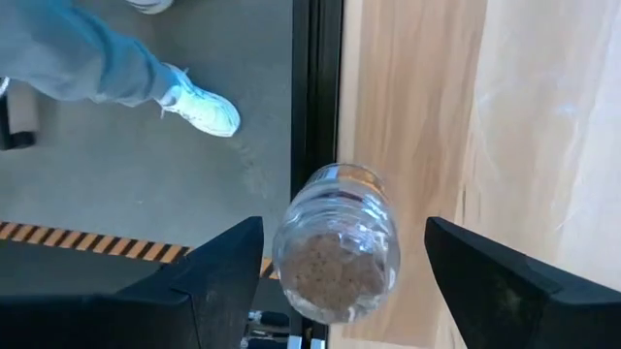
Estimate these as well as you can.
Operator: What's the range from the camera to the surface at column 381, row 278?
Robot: Approximately 8.5 cm.
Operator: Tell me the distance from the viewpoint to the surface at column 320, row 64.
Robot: Approximately 12.9 cm.
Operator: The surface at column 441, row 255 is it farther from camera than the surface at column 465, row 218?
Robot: No.
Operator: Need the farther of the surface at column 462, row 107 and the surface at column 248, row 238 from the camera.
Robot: The surface at column 462, row 107.
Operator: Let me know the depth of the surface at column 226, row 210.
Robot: Approximately 90.4 cm.
